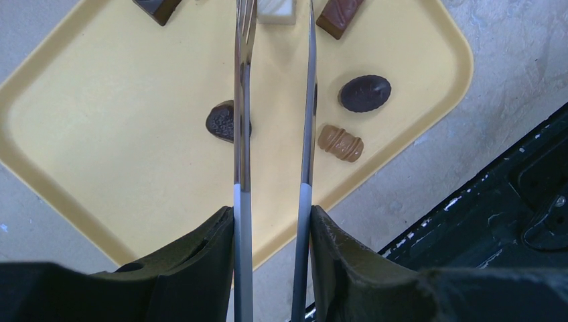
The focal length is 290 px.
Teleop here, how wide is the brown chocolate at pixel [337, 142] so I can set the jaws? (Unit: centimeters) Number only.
1.8
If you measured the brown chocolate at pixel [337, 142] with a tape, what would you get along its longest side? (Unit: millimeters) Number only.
32
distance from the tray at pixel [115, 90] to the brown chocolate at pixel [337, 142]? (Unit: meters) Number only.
0.167
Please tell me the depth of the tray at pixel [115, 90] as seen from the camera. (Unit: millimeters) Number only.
209
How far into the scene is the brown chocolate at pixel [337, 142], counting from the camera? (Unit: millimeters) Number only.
207
